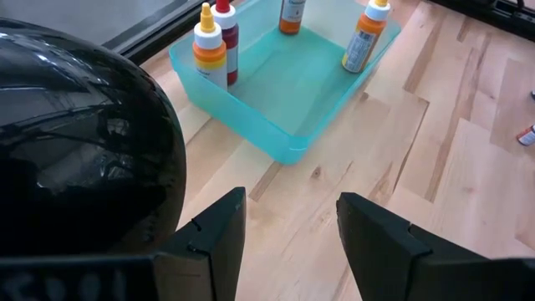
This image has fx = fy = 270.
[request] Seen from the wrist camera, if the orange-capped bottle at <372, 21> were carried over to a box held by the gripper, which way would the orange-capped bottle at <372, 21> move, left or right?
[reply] Left
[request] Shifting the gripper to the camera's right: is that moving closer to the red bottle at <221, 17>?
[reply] No
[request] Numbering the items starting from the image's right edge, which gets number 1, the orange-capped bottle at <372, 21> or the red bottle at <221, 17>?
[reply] The orange-capped bottle
